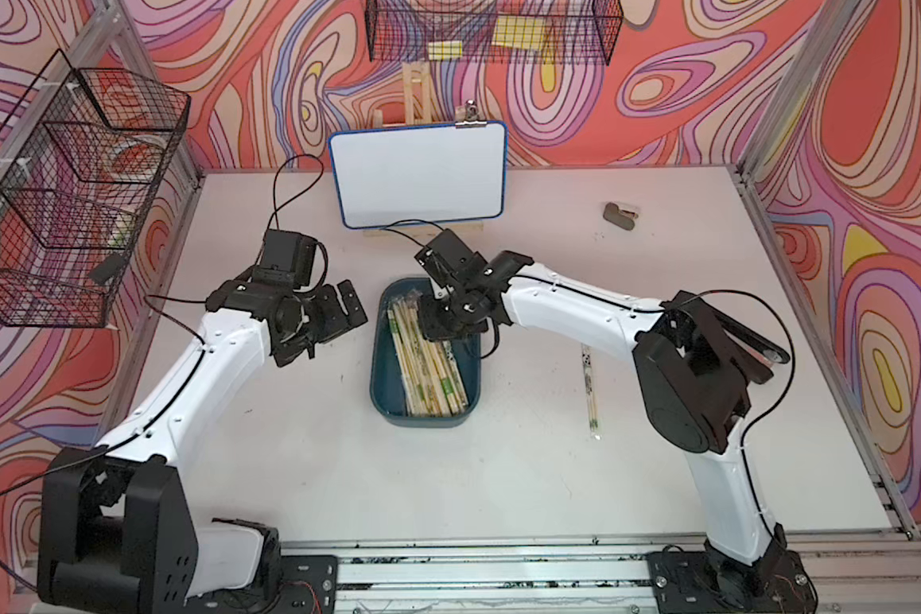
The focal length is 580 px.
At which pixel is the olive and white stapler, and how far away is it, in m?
(612, 213), 1.128 m
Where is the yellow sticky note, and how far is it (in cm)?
(514, 32), 91.2 cm
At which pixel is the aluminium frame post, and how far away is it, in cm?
(808, 66), 104.9 cm
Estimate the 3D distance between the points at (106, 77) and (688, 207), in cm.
105.2
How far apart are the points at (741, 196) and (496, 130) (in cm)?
58.7
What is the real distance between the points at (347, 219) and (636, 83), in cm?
60.8
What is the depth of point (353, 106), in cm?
115.0
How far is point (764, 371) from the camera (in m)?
0.916
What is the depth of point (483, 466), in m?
0.852
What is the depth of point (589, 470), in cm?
85.7
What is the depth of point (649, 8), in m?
0.998
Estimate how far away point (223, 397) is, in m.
0.520
